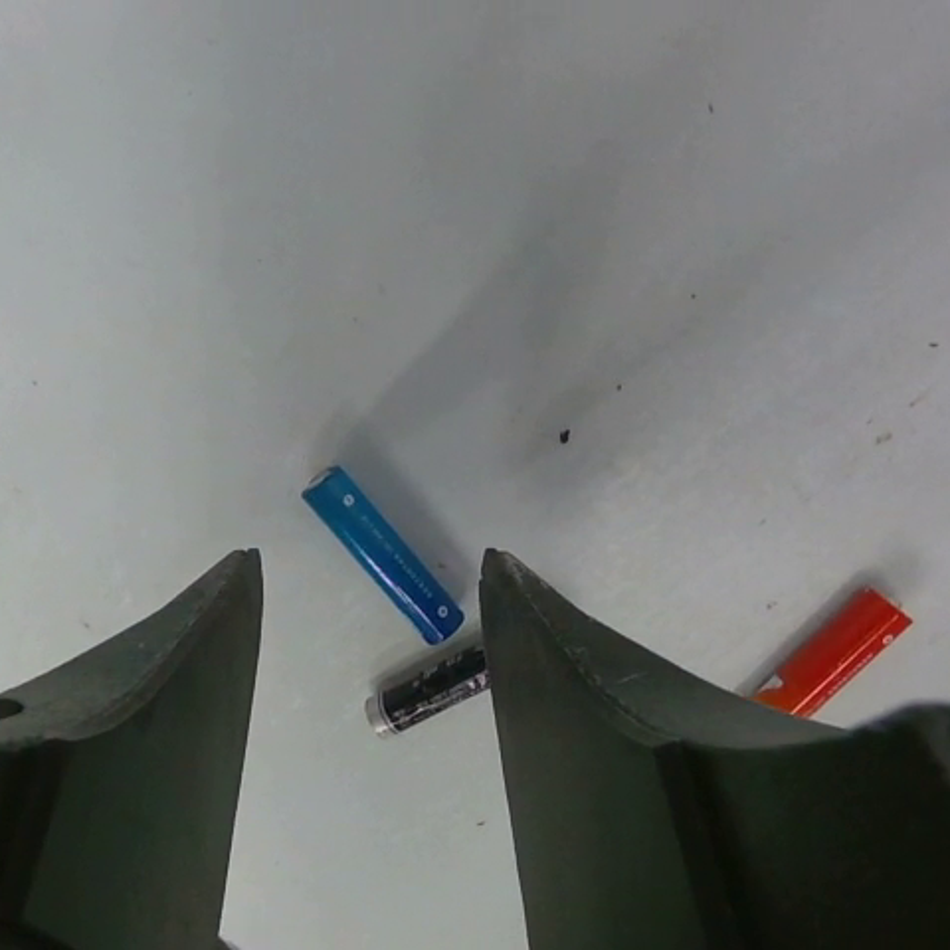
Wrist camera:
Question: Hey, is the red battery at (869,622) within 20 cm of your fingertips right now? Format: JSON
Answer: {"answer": true}

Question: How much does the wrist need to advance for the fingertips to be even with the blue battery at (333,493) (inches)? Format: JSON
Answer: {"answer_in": 0.6}

